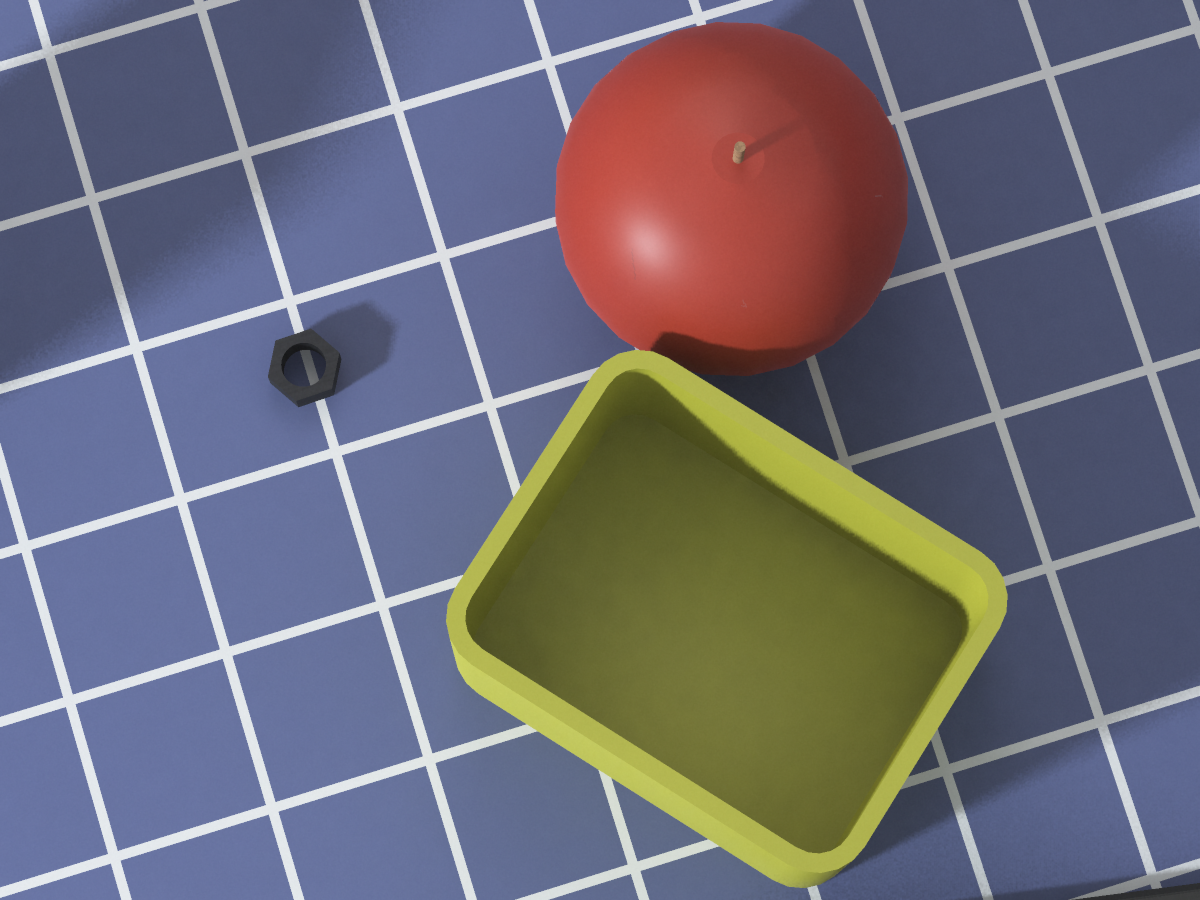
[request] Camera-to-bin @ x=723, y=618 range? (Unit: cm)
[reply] 88.9cm from the camera.
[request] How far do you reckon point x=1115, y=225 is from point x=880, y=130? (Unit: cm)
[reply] 8.8cm or so.
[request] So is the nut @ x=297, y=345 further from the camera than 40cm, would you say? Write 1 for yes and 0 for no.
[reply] 1
